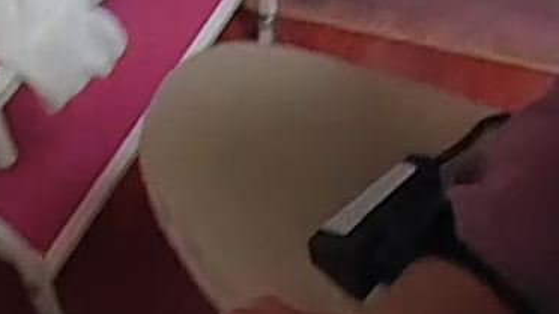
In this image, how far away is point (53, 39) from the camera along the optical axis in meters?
0.60

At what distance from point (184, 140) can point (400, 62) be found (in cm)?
68.2

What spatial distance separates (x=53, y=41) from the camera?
60.5 cm

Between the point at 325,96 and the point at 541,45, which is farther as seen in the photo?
the point at 541,45

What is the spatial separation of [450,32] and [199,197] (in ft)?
2.38

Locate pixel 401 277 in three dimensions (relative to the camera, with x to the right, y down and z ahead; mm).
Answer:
(53, 52, 391)

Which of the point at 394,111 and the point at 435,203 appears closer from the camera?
the point at 435,203

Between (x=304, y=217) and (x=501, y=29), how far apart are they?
0.72 m

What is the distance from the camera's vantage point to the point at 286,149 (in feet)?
1.65

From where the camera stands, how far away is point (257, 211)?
50.9 cm

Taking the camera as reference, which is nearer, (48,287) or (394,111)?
(394,111)

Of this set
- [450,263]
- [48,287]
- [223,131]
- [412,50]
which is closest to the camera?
[450,263]

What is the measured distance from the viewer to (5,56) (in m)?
0.59

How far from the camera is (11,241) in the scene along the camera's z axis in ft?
2.52

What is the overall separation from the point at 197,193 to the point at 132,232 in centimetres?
80.5

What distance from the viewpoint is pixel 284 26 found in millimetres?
1117

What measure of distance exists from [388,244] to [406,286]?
0.02 metres

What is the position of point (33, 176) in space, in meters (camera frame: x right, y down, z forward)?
(-0.292, 0.023, 1.026)

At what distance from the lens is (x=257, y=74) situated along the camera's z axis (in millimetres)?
501

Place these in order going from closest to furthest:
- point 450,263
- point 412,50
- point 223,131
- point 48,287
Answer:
point 450,263 < point 223,131 < point 48,287 < point 412,50

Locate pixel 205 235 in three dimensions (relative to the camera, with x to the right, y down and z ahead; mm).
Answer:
(-43, 45, 511)

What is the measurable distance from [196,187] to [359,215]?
127mm

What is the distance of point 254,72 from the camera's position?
50.1 centimetres
